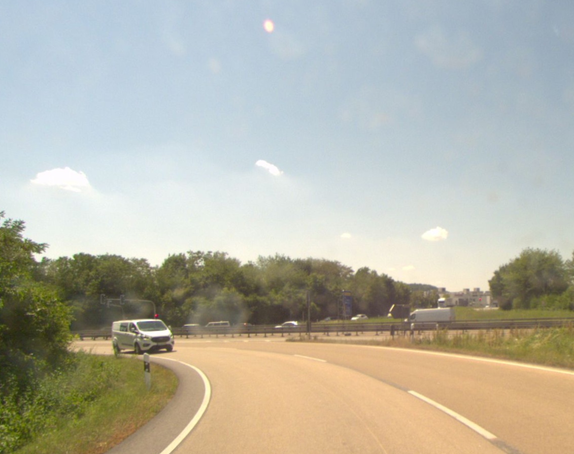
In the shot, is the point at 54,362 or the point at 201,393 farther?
the point at 54,362

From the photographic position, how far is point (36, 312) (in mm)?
13254

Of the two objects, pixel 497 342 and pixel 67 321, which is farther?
pixel 497 342

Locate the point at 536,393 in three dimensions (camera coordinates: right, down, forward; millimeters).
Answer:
(4831, 3128, 7765)

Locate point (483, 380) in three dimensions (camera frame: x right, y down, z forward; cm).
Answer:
(463, 352, 974)

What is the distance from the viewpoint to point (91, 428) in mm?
8441

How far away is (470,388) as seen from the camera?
897cm

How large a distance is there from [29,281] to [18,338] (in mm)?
2028

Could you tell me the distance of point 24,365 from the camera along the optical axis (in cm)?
1139

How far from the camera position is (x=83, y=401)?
10.4 m

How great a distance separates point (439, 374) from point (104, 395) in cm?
909

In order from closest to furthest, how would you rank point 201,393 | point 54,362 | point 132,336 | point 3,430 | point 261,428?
1. point 261,428
2. point 3,430
3. point 201,393
4. point 54,362
5. point 132,336

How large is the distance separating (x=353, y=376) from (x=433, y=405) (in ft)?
15.6

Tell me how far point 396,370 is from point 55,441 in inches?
334

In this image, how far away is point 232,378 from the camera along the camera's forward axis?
14629mm

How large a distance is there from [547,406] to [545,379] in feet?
9.45

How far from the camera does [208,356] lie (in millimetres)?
24011

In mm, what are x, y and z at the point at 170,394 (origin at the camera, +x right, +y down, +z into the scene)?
(-2886, 4359, 12322)

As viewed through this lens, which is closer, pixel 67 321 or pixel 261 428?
pixel 261 428

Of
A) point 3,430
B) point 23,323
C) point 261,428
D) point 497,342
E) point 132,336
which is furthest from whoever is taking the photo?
point 132,336

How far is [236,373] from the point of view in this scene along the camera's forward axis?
15901mm

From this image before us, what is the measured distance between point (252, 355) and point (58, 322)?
8.37m

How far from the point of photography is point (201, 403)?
10.5m
